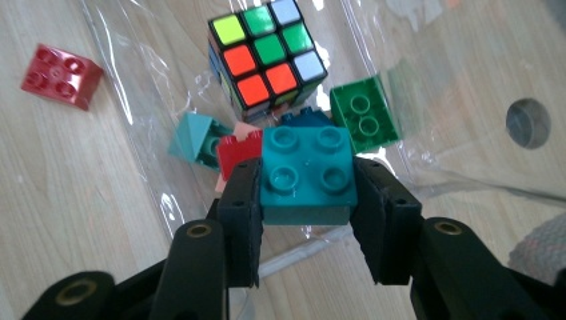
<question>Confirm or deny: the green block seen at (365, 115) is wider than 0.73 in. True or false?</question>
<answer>true</answer>
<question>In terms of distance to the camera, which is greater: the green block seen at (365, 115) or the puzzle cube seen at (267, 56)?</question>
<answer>the green block</answer>
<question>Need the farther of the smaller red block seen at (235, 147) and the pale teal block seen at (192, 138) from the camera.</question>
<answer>the pale teal block</answer>
